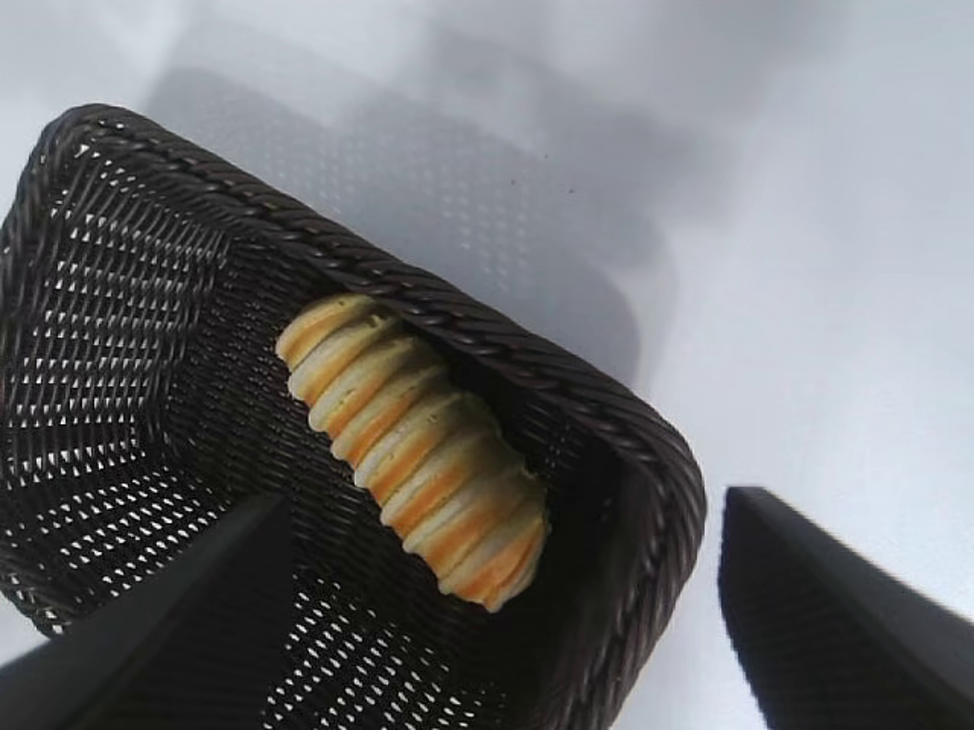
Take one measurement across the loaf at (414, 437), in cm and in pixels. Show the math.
Real size ≈ 13.9 cm
Endpoints: (315, 304), (526, 587)
Apparent size = √((526 - 315)² + (587 - 304)²) = 353 px
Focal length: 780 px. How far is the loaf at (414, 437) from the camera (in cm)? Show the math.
Depth = focal length × real size / apparent size = 780 × 13.9 / 353 = 30.7 cm
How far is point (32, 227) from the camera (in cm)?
30.1
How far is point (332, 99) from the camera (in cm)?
36.7
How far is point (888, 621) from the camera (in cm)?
7.9
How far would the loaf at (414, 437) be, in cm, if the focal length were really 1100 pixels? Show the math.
Depth = focal length × real size / apparent size = 1100 × 13.9 / 353 = 43.3 cm
